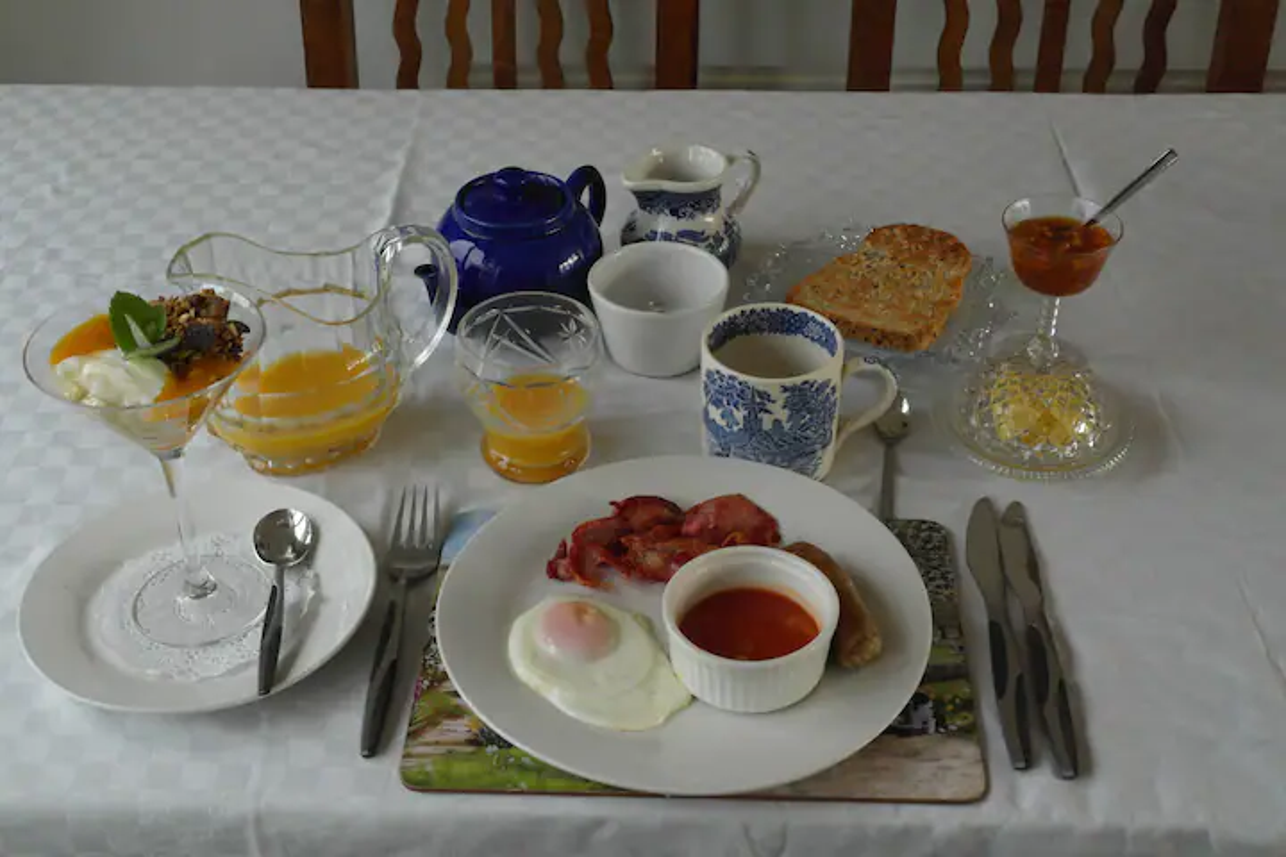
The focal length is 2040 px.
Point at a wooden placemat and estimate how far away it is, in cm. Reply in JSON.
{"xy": [868, 773], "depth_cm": 99.8}
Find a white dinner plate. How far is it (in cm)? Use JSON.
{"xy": [699, 725], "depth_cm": 100.9}
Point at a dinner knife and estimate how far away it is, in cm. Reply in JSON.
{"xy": [1040, 640], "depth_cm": 106.9}
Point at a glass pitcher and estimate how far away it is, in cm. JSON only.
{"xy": [324, 341], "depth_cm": 124.4}
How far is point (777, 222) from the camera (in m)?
1.483
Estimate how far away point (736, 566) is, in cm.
105.9
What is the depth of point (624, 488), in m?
1.164
